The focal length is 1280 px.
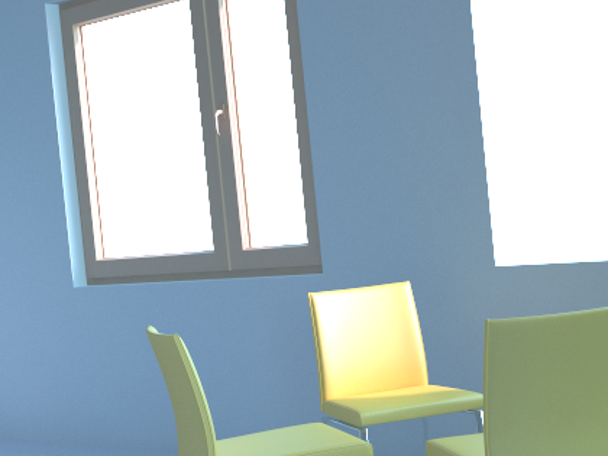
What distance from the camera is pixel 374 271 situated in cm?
458

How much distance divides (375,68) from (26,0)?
202 centimetres

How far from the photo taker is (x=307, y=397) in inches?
191

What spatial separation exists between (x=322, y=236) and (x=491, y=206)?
75cm

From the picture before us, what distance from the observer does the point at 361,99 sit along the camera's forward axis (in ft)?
15.0

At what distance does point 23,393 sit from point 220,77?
6.34ft

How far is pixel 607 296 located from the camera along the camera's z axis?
3.97 meters

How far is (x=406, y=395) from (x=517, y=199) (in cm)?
90

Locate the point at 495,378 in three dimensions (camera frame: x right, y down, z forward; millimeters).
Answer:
(403, 316, 2688)

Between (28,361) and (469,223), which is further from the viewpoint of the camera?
(28,361)

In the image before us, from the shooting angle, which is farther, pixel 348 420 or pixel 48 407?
pixel 48 407

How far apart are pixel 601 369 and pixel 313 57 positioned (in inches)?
88.7

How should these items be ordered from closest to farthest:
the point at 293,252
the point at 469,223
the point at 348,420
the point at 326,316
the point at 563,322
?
1. the point at 563,322
2. the point at 348,420
3. the point at 326,316
4. the point at 469,223
5. the point at 293,252

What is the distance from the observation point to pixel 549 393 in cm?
271

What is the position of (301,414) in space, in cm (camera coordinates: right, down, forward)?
(-1, 71, 487)

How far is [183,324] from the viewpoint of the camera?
527cm

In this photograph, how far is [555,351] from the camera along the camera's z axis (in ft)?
8.81

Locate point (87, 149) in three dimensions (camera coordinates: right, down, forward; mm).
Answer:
(-956, -345, 5691)

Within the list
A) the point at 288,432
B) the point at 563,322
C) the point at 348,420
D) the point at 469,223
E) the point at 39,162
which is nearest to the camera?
the point at 563,322

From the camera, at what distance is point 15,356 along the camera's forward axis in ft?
19.9

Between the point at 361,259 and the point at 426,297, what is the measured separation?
1.02 feet

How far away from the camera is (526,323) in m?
2.66

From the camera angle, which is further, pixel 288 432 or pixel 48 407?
pixel 48 407
